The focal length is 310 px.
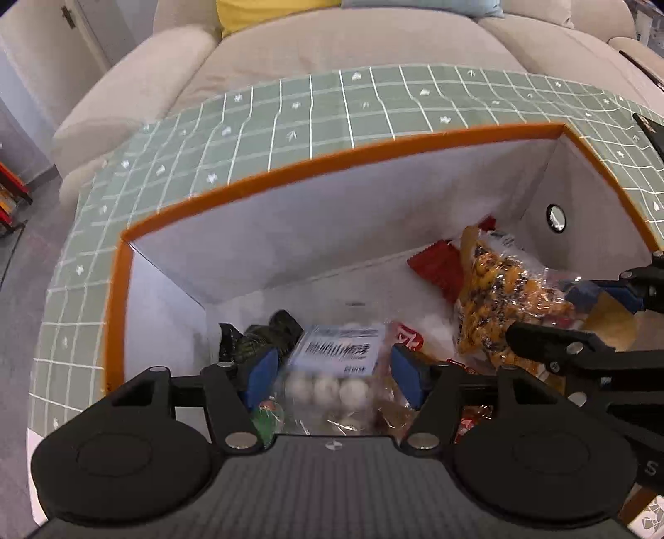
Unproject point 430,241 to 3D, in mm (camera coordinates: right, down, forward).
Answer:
(76, -28, 234)

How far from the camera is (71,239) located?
334 millimetres

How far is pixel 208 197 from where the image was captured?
0.149 m

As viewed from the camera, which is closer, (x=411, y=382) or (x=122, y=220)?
(x=411, y=382)

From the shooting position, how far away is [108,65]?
1.562 m

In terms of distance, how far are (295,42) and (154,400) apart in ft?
2.181

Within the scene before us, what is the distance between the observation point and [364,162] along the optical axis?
15.3cm

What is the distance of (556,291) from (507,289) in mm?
29

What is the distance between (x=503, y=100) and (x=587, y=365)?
417 millimetres

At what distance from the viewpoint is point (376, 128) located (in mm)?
330

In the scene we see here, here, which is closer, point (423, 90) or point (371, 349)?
point (371, 349)

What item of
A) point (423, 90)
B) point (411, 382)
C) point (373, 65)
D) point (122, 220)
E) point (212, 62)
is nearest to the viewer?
point (411, 382)

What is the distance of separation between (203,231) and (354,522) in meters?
0.164

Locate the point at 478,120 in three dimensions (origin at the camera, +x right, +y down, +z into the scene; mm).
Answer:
(181, -195, 320)

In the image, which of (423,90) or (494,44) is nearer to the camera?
(423,90)

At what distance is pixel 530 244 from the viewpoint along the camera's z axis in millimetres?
226

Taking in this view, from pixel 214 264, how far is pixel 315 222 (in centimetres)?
7.4

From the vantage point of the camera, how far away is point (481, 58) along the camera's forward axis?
407mm

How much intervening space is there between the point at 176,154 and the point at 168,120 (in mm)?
144

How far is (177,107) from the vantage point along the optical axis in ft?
1.519

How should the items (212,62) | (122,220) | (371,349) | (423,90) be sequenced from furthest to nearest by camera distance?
(212,62)
(423,90)
(122,220)
(371,349)

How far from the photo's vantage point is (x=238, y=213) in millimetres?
163

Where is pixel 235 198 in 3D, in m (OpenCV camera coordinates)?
(-0.052, -0.041, 0.154)
